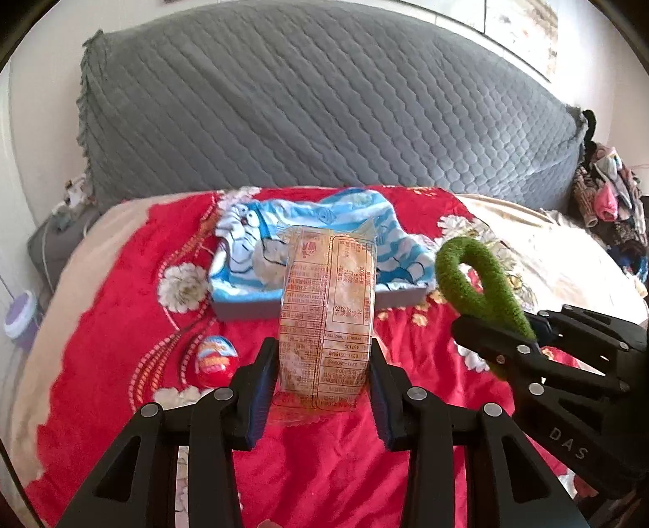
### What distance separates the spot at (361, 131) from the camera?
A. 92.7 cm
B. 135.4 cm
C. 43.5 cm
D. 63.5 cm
D.

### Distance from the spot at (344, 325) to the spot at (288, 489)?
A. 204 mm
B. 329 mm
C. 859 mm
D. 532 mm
A.

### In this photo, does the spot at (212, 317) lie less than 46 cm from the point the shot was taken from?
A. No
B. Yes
B.

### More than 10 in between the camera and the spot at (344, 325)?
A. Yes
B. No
B.

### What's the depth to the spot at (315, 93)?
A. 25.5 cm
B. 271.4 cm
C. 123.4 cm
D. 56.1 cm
D.

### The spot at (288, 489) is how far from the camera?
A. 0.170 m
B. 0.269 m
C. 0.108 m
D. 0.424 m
A.

